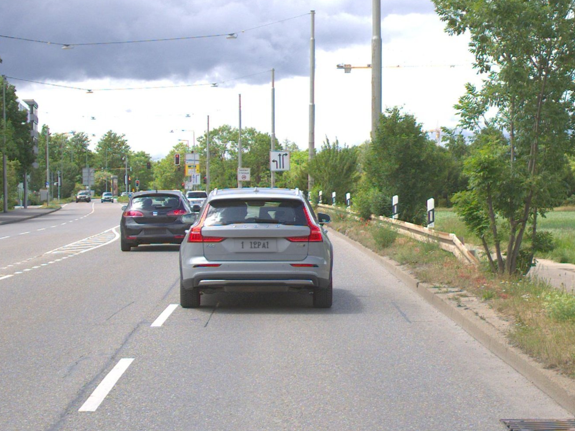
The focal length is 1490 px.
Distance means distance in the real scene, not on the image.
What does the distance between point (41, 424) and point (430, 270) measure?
14.6 metres

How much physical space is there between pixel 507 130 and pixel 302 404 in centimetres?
1023

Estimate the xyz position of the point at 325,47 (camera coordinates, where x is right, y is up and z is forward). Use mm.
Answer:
(1953, 8684, 77425)

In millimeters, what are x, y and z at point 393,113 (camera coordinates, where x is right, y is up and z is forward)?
(2781, 2649, 39010)

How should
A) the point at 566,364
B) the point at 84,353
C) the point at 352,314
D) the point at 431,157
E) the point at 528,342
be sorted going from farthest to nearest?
the point at 431,157
the point at 352,314
the point at 84,353
the point at 528,342
the point at 566,364

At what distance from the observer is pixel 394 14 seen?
43032 millimetres

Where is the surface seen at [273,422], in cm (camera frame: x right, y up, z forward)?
(-9, -135, 975)

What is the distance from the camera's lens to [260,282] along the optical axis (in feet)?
54.8

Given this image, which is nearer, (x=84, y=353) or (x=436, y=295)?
(x=84, y=353)

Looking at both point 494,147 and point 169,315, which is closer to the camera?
point 169,315

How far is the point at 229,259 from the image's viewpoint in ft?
55.0

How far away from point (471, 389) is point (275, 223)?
730cm

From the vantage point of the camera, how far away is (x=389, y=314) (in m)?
17.8

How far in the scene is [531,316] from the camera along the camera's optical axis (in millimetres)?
15184

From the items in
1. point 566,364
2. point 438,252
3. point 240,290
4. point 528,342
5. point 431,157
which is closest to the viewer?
point 566,364

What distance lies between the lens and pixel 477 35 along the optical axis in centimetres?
1988

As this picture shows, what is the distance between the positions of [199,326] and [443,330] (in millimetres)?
2661

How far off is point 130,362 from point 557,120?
817 cm

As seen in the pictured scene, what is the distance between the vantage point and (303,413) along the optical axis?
10238 mm

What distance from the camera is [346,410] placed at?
10.3 m

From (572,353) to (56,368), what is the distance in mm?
4302

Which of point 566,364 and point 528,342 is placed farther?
point 528,342

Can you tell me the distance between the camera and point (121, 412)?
10173mm
